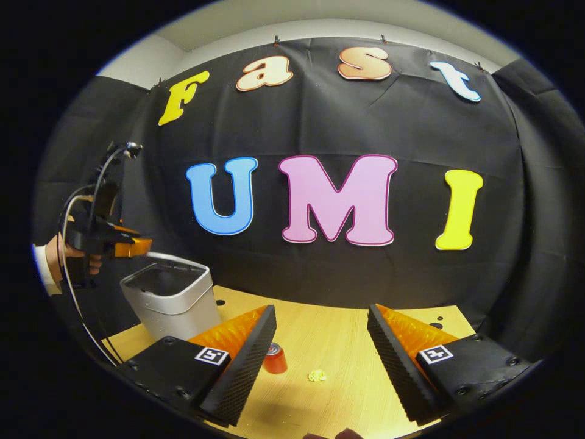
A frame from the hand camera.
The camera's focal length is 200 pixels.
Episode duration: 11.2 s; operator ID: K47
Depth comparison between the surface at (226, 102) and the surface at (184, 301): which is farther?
surface at (226, 102)
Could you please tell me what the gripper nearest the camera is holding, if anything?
The gripper isn't holding anything; its jaws are open.
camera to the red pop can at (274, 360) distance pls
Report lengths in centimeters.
33.2
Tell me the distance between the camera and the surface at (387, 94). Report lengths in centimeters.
45.0
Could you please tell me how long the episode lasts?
The episode lasts 11.2 s.
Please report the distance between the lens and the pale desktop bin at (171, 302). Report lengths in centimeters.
29.7
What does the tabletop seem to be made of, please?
Light-coloured wood
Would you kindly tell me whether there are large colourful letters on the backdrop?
Yes, there are.
